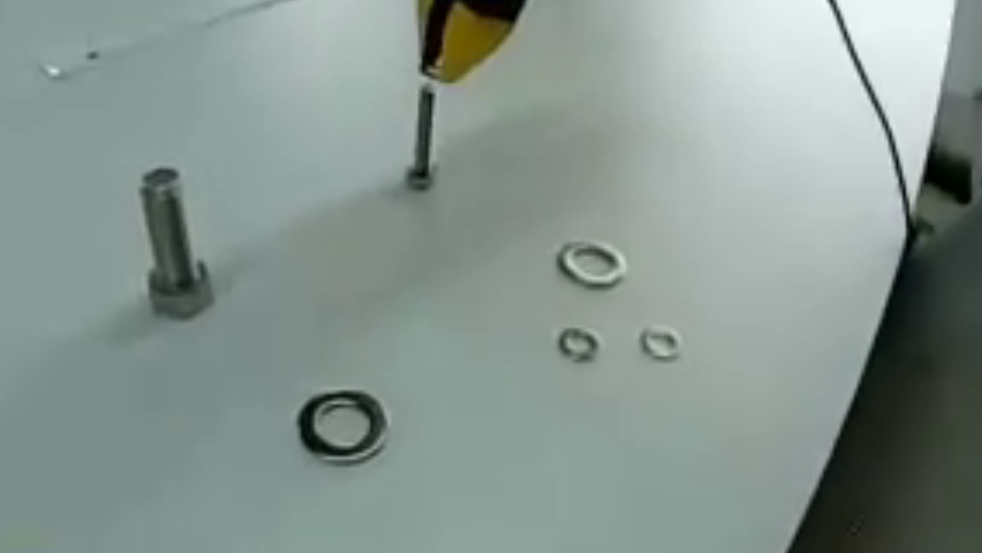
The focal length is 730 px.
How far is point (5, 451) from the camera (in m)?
0.253
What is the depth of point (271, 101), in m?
0.490
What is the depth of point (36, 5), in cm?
65.5
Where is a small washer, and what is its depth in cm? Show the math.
Location: (364, 406)
Edges: (299, 428), (385, 428)
Span in pixels = 385 - 299 = 86 px
Actual span ≈ 3.4 cm
Depth = focal length × actual span / span in pixels = 730 × 3.4 / 86 = 28.9 cm
